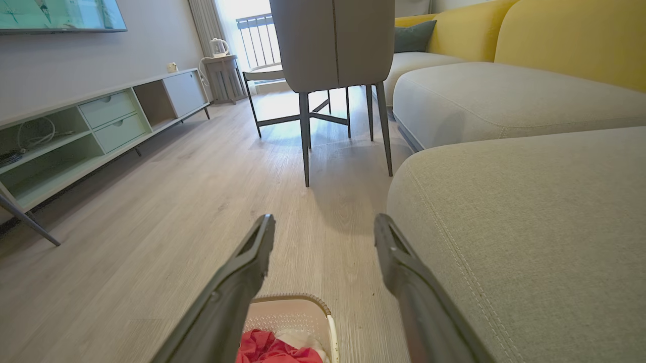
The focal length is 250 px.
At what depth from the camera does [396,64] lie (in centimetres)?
177.9

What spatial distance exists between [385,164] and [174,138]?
6.640 ft

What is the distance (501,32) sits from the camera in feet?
5.03

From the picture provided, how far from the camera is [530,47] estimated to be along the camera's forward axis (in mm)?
1313

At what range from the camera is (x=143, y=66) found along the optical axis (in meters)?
2.35

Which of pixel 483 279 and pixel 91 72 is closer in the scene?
pixel 483 279

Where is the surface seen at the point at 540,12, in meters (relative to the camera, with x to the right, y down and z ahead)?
(1.131, -0.860, 1.227)

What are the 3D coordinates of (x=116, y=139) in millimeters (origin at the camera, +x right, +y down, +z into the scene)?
(-1334, -251, 1571)

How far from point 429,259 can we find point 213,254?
0.74 meters

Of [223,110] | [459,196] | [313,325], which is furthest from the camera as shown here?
[223,110]

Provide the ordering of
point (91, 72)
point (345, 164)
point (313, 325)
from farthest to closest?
1. point (91, 72)
2. point (345, 164)
3. point (313, 325)

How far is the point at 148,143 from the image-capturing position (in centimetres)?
228.3

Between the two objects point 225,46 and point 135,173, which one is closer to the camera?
point 135,173

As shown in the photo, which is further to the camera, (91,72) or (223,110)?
(223,110)

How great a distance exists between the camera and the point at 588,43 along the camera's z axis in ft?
3.29

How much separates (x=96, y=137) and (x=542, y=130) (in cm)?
207.2

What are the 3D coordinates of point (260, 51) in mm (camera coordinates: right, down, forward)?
(-883, -1821, 3516)

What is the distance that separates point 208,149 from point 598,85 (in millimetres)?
2013

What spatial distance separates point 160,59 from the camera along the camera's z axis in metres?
2.58

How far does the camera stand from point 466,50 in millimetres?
1818

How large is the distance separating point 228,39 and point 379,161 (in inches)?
120.51

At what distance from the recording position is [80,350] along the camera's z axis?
1.972 ft

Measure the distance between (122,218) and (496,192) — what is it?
1.47 metres
